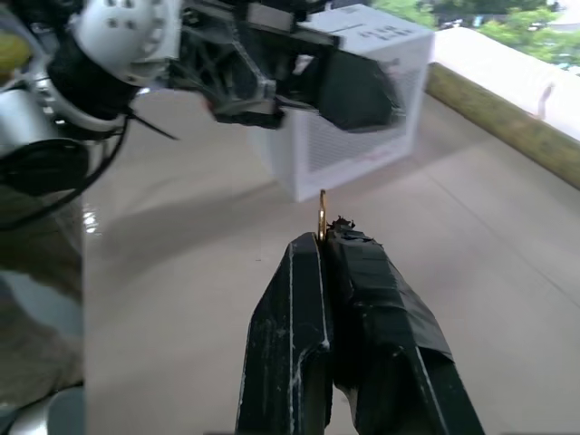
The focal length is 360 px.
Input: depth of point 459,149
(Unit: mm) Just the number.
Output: 453
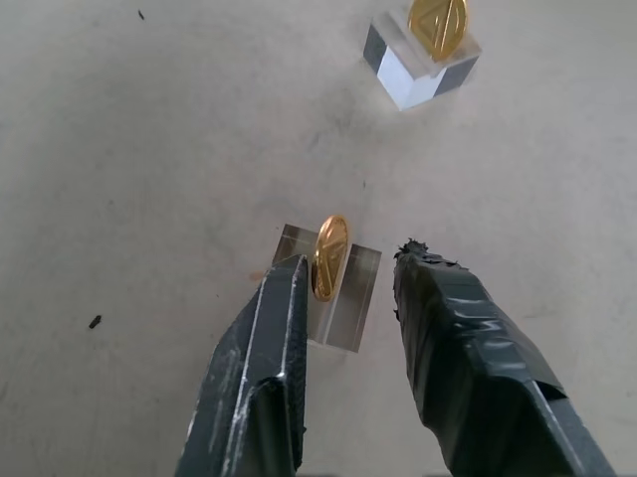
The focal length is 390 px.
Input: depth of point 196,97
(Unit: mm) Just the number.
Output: 156
